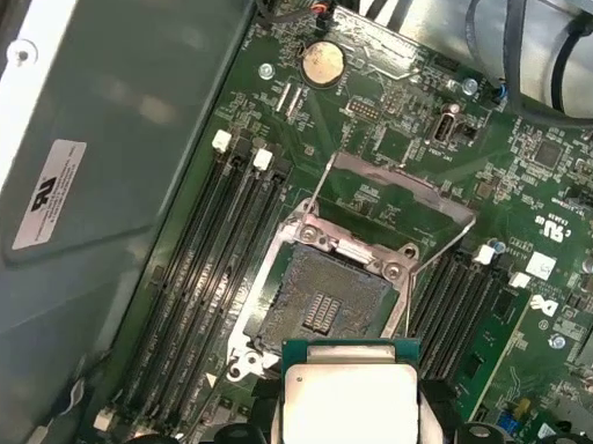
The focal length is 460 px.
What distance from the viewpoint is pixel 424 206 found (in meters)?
0.231

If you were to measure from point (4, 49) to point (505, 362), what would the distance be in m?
0.249

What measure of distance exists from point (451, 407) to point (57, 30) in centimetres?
12.5

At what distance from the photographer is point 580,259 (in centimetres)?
23.1

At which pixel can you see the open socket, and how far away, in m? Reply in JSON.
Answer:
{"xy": [322, 300], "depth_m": 0.235}

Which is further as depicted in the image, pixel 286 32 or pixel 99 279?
pixel 286 32

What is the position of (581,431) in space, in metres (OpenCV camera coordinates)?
(0.125, 0.092, 0.191)

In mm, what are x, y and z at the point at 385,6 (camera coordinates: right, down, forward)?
(47, -114, 237)

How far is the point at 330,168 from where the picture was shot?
223mm

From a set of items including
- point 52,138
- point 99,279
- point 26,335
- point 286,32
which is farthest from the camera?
point 286,32

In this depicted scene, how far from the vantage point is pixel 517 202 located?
9.05 inches

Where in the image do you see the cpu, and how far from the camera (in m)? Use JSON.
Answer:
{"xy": [349, 415], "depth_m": 0.139}

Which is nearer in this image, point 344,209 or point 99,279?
point 99,279

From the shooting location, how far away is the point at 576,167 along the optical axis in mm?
227

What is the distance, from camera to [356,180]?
0.758 feet

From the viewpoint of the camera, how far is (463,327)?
0.232m

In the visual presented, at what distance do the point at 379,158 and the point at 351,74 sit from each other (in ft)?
0.145

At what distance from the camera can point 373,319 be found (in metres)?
0.234

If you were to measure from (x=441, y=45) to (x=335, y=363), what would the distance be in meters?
0.180
